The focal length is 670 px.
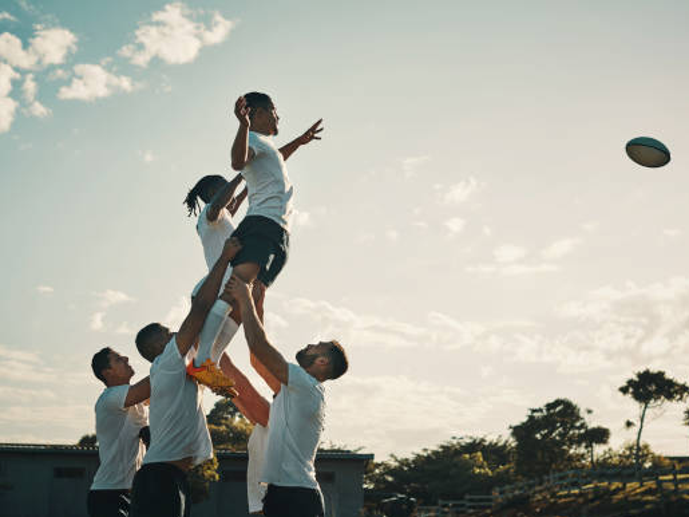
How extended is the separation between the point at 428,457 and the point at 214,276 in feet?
178

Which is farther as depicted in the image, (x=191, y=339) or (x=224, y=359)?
(x=224, y=359)

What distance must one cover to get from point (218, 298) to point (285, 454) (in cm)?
129

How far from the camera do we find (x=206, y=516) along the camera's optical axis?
105 ft

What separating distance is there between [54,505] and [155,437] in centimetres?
3043

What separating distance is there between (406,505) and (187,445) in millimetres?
1612

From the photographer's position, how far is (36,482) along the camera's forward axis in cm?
3080

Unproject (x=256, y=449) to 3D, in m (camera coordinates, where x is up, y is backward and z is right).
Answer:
(-1.51, -5.33, -0.70)

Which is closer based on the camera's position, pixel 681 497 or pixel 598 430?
pixel 681 497

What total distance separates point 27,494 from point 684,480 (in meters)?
34.6

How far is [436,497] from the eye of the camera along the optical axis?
172 feet

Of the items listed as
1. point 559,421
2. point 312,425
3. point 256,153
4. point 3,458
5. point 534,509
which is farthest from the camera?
point 559,421

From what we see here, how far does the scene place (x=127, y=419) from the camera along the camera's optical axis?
19.2ft

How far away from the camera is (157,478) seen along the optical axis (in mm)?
4455

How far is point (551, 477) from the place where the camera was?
4217 centimetres

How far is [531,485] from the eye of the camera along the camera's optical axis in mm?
48188

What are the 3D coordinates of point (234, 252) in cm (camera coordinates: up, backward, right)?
(5, -509, -84)

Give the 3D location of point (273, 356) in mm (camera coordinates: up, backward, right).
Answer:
(-653, -4458, -472)

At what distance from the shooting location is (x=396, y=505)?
12.8ft

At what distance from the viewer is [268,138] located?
579cm

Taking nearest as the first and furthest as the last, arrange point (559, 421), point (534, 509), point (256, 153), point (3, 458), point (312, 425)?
point (312, 425)
point (256, 153)
point (3, 458)
point (534, 509)
point (559, 421)

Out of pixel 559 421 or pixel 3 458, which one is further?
pixel 559 421

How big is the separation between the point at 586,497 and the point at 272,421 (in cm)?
3858
